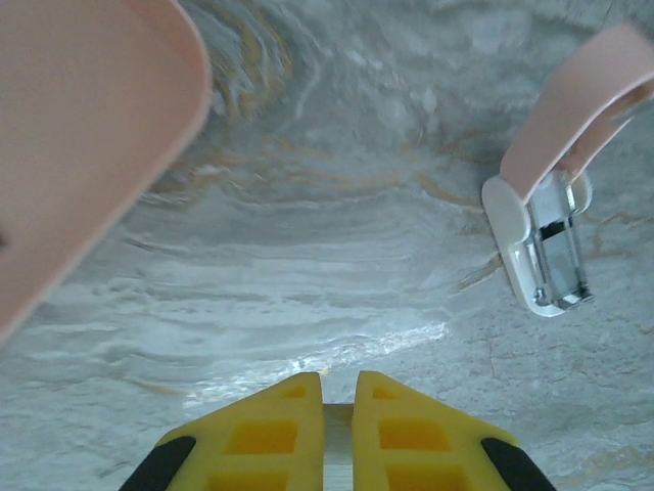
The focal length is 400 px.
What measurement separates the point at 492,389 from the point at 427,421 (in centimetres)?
12.6

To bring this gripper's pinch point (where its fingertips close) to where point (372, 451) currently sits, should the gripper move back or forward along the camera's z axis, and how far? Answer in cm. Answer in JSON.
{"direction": "back", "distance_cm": 3.4}

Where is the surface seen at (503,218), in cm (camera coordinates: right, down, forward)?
(6.4, -1.0, 14.9)

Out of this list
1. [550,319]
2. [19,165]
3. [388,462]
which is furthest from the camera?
[550,319]

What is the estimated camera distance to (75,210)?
0.14m

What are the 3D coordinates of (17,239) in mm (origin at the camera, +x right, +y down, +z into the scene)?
(-109, -2, 137)

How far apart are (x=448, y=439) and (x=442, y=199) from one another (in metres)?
0.11

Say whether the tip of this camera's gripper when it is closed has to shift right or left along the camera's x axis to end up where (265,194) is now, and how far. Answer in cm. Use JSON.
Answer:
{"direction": "left", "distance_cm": 2.6}

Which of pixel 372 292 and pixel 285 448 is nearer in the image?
pixel 285 448

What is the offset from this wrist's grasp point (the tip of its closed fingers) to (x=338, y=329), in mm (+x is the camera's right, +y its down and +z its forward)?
(1, -1, 69)

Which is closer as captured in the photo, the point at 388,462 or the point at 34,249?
the point at 388,462

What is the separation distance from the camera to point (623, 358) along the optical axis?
7.25 inches

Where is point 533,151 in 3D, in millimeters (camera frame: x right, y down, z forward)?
(60, -28, 119)

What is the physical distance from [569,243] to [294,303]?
0.11 meters

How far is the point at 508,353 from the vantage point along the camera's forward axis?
0.574ft

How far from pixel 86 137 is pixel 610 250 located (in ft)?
0.69

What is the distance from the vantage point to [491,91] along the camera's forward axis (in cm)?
15.2

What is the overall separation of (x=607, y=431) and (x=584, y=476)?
25 millimetres

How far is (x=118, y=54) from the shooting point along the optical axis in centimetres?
13.2

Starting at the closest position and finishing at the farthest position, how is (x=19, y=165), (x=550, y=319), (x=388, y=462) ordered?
(x=388, y=462)
(x=19, y=165)
(x=550, y=319)

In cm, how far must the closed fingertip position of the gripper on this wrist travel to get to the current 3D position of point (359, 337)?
7.1

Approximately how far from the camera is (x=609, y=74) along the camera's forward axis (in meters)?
0.09

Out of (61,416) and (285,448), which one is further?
(61,416)

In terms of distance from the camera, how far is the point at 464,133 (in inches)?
6.06

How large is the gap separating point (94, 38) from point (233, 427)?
0.13m

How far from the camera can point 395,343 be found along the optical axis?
0.546ft

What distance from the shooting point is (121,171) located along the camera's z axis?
13.8 centimetres
